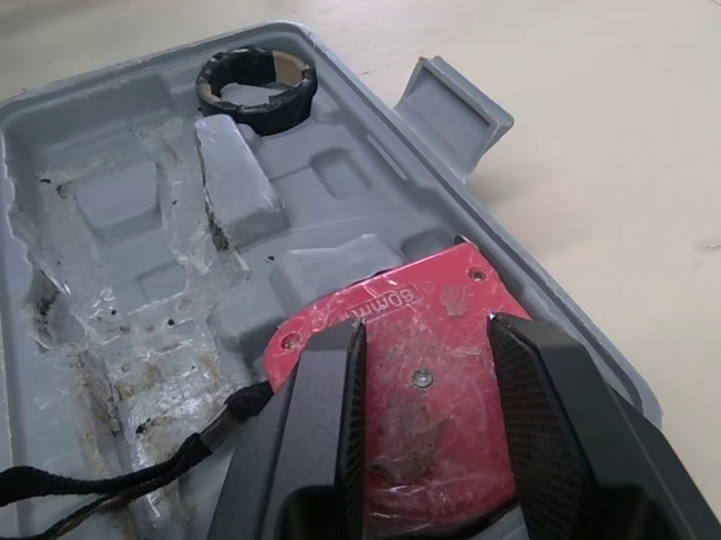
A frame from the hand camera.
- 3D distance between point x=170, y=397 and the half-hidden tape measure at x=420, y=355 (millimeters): 60
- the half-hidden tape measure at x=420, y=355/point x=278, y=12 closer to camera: half-hidden tape measure at x=420, y=355
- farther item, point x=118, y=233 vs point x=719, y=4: point x=719, y=4
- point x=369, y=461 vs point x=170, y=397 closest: point x=369, y=461
